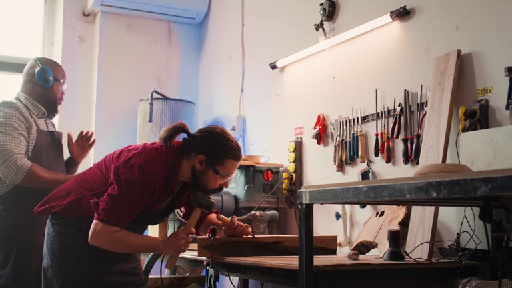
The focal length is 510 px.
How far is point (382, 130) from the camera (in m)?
2.46
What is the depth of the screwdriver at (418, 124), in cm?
224.0
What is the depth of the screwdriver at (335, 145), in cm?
278.9
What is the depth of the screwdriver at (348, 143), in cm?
268.6
